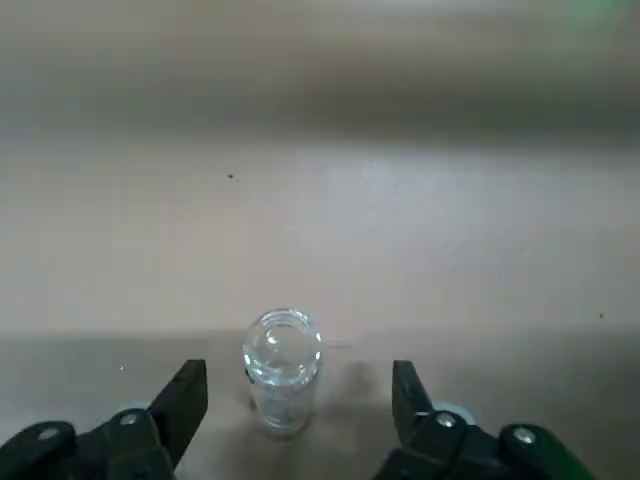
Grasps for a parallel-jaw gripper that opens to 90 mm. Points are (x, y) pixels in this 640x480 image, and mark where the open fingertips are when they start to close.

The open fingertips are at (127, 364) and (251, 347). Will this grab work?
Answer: No

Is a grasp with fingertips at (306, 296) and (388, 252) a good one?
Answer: No

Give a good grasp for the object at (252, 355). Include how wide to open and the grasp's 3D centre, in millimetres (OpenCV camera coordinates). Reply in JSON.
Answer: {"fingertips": [[221, 382], [344, 368]], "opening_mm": 49, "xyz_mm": [-15, 52, 156]}

